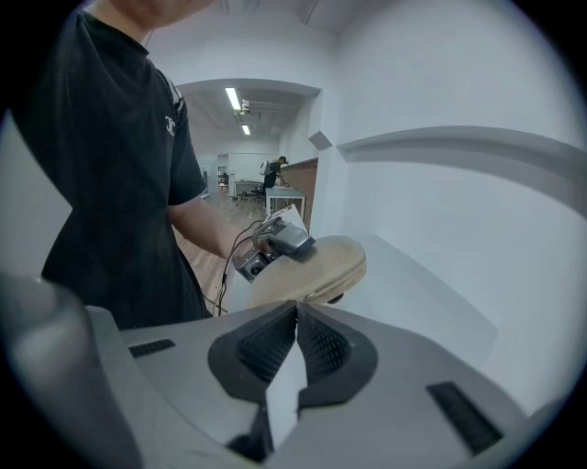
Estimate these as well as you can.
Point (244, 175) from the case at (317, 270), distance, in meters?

5.96

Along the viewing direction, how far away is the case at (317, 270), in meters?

0.12

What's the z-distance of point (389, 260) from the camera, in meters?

0.70

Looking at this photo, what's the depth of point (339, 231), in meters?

1.62

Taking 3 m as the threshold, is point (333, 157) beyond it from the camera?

No.

